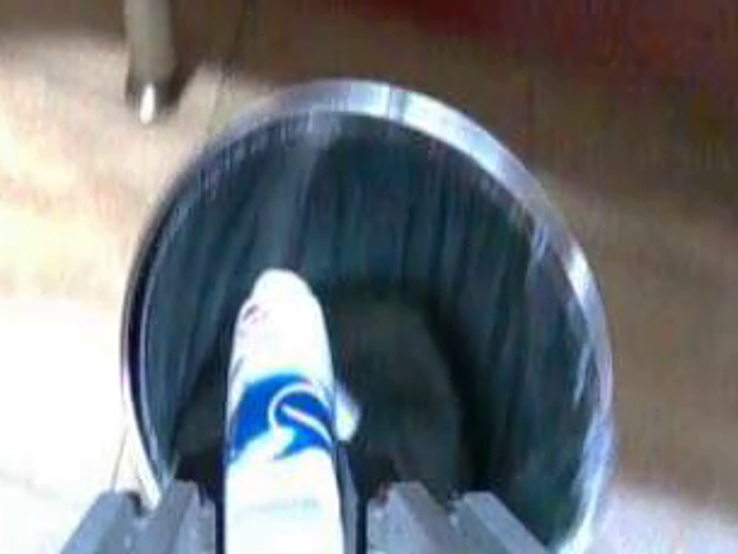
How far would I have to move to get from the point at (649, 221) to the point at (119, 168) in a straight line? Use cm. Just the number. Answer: 50.5
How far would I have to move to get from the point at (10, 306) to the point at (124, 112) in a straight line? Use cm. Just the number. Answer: 18.5
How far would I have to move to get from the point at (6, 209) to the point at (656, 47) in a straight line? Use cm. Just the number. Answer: 53.6
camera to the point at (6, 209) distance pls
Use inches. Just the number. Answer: 26.3
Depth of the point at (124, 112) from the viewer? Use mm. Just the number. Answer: 734
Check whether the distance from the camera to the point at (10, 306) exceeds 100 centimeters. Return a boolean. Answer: False
